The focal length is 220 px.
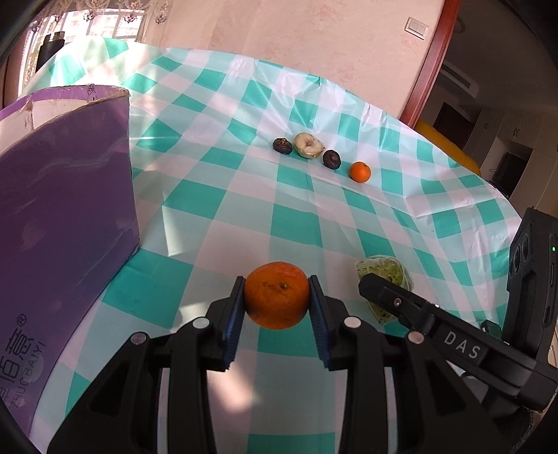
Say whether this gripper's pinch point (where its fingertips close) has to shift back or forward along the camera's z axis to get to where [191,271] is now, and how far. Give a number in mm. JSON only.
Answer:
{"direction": "forward", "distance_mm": 22}

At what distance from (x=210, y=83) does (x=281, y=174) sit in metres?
0.280

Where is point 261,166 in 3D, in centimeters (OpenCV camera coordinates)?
(-2.6, -9.6, 32.1)

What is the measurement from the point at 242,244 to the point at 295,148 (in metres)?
0.278

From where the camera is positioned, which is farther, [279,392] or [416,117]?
[416,117]

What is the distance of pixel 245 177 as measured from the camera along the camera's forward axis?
280 millimetres

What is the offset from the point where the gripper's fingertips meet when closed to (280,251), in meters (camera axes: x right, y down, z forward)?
(0.002, -0.014, 0.068)

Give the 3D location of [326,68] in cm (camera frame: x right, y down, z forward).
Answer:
(20.0, -66.8, 69.4)

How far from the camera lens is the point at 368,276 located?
14.5 centimetres

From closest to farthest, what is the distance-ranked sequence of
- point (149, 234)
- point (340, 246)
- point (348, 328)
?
point (348, 328), point (149, 234), point (340, 246)

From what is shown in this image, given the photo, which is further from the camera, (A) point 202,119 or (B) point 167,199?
(A) point 202,119

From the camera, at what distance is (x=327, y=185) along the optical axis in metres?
0.344

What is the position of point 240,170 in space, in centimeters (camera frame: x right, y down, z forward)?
(-5.3, -8.3, 29.2)

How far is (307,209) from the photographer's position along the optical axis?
0.269 m

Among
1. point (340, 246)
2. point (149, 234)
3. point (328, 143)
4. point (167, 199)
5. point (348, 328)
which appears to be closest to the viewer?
point (348, 328)

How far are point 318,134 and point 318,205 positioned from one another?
9.32 inches

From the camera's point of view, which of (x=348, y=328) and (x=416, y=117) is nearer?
(x=348, y=328)

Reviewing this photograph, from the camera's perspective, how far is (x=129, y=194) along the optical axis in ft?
0.376

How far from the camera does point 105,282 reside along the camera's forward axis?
0.112 meters

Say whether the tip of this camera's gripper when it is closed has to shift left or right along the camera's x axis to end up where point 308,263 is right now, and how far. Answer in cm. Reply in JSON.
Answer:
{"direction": "right", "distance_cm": 2.8}

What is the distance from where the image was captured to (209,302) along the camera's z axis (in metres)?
0.140

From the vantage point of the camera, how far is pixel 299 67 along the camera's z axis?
73.4 cm

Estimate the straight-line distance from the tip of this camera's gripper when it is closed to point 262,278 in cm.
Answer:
2.7

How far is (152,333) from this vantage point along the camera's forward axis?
0.108 metres

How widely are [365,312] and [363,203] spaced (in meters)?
0.214

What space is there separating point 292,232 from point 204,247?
0.093 m
